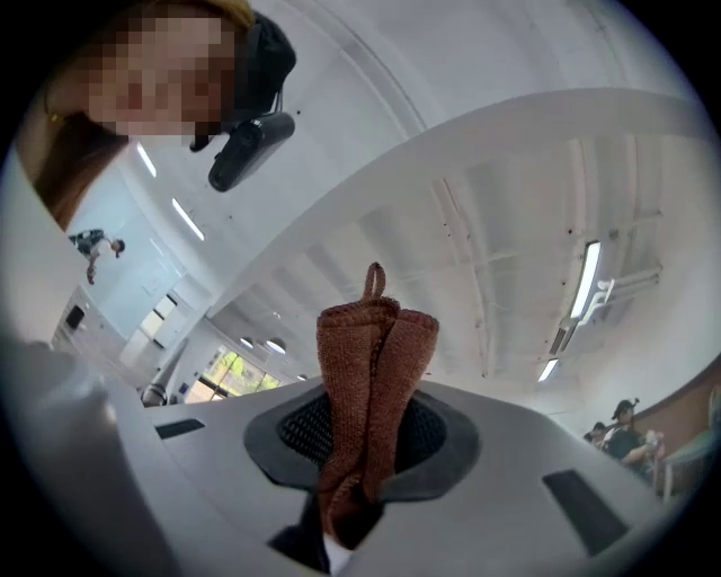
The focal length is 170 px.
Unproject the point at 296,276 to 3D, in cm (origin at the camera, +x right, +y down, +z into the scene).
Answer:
(-175.3, -36.7, 416.5)

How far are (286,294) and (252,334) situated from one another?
4.184 m

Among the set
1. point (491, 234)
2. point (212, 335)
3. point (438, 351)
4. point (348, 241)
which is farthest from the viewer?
point (212, 335)

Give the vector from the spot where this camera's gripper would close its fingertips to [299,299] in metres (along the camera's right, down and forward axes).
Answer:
(-1.948, 0.190, 4.714)

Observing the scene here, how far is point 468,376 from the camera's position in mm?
4859

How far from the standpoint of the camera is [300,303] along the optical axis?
497.2 cm

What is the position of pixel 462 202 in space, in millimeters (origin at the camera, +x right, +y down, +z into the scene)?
(1170, -1071, 1753)

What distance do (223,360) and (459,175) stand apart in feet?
32.299

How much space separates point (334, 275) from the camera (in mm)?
3710

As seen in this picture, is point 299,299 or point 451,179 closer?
point 451,179

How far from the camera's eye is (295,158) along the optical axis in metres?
2.151

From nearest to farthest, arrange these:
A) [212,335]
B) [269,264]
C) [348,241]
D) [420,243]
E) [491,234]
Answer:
1. [269,264]
2. [491,234]
3. [420,243]
4. [348,241]
5. [212,335]

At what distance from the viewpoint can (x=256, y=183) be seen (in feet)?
8.572

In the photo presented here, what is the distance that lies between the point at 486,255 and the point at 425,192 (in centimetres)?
121.9

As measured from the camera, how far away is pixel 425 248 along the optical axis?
7.983ft

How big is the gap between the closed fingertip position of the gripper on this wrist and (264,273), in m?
1.926

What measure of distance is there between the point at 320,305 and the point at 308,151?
373.0 cm

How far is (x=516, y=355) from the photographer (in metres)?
3.223

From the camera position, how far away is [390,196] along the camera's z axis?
792 mm

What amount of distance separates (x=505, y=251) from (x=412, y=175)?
210.6cm

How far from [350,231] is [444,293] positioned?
1.957m

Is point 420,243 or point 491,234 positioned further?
point 420,243

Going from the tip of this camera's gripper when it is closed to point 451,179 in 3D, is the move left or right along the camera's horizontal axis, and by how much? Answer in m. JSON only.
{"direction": "right", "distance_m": 0.989}

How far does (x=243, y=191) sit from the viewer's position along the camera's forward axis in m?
2.784

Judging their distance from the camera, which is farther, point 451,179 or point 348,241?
point 348,241

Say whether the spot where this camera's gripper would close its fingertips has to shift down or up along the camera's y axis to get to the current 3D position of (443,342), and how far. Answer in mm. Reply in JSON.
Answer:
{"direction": "down", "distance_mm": 1236}

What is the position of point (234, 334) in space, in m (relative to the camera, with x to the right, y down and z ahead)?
(-5.913, 1.956, 6.482)
